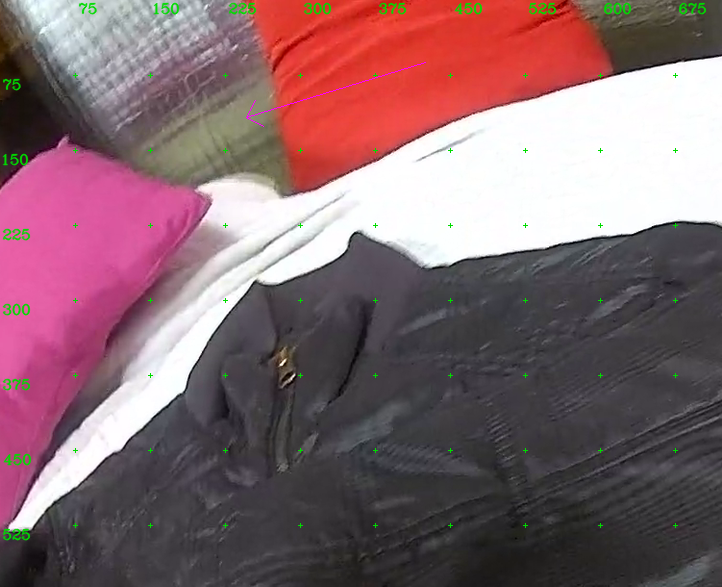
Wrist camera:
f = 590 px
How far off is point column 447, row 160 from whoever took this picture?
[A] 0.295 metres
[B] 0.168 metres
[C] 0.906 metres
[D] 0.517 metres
[D] 0.517 metres
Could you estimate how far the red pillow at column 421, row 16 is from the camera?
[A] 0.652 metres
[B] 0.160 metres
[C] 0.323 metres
[A] 0.652 metres
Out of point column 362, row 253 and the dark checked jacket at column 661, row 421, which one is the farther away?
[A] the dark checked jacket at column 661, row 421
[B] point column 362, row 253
[B] point column 362, row 253
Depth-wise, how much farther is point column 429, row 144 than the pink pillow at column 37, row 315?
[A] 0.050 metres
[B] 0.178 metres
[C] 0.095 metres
[C] 0.095 metres
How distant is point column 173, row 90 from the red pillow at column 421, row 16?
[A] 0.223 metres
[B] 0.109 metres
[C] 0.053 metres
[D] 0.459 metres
[D] 0.459 metres
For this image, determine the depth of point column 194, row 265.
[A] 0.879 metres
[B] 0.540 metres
[B] 0.540 metres
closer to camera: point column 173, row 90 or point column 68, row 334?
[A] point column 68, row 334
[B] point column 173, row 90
[A] point column 68, row 334
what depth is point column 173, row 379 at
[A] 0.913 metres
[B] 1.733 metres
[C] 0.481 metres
[C] 0.481 metres
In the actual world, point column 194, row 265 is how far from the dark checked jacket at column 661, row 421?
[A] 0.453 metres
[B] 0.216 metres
[A] 0.453 metres
